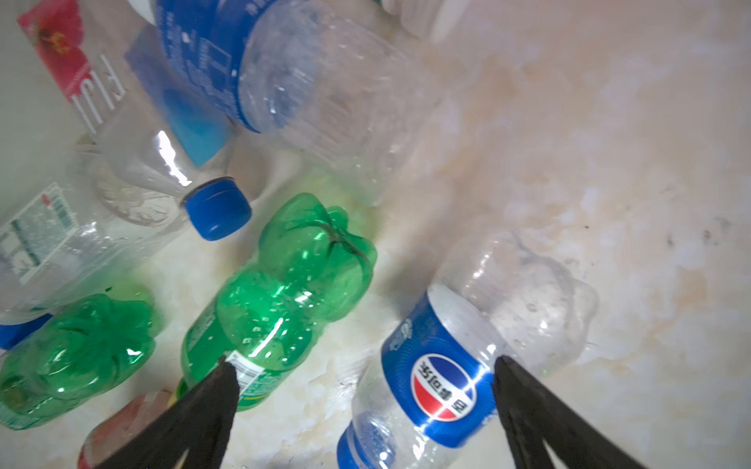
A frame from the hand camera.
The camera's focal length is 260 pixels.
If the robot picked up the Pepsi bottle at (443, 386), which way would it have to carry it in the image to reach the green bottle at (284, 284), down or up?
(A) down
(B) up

B

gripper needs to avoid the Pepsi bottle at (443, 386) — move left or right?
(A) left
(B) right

A

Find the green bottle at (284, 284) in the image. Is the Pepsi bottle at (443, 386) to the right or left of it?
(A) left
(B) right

B

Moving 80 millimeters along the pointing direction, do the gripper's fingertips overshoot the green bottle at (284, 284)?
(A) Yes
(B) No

A

